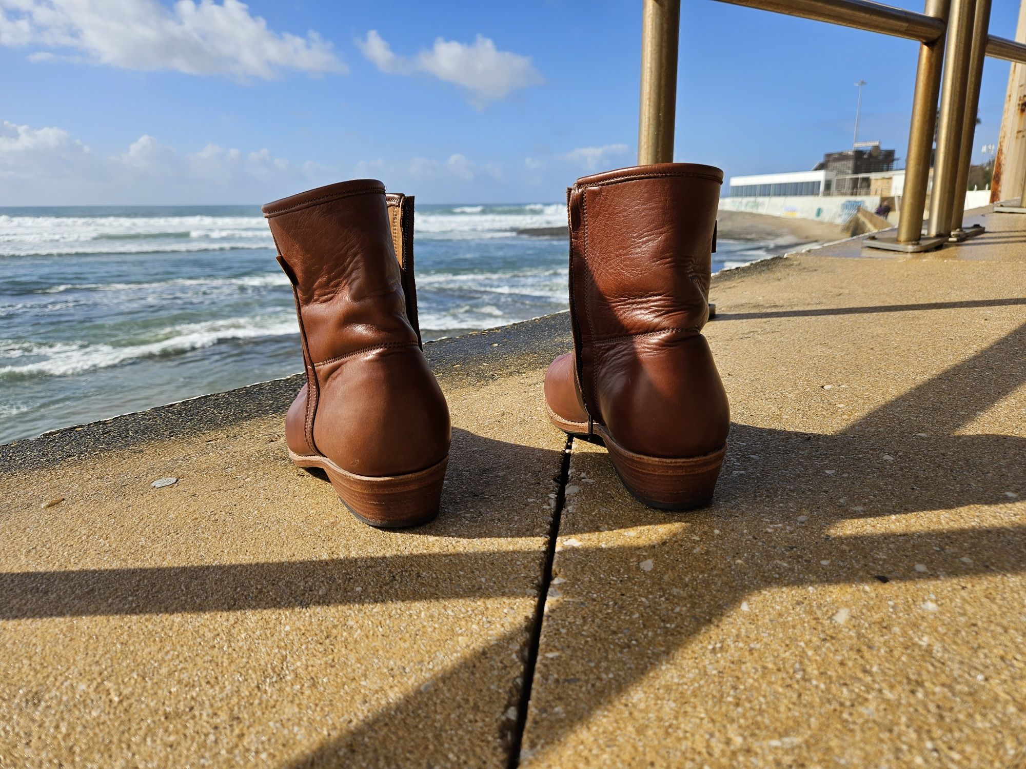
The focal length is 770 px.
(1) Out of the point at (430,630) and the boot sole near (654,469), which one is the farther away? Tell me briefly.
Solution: The boot sole near (654,469) lies farther out.
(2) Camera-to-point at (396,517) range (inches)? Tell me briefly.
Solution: The depth is 19.5 in.
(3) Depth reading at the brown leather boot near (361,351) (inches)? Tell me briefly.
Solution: Its depth is about 19.6 in.
